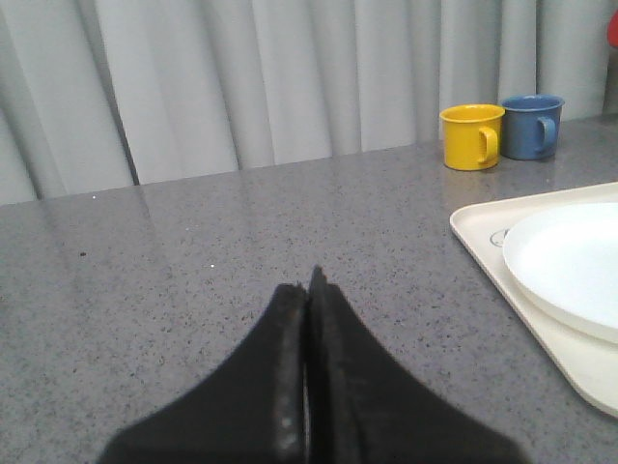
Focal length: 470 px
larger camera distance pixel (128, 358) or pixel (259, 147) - Pixel (259, 147)
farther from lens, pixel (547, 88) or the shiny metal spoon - Shiny metal spoon not found
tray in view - Yep
